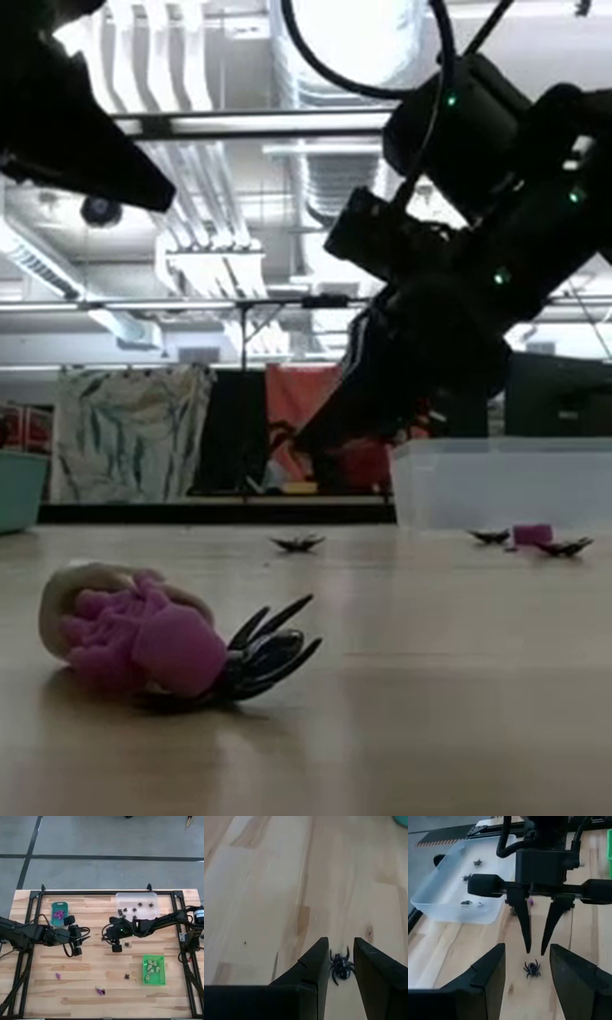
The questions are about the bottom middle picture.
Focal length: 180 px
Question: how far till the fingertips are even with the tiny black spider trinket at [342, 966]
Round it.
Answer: 4 centimeters

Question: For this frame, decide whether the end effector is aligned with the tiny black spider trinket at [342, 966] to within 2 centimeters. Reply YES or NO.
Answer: NO

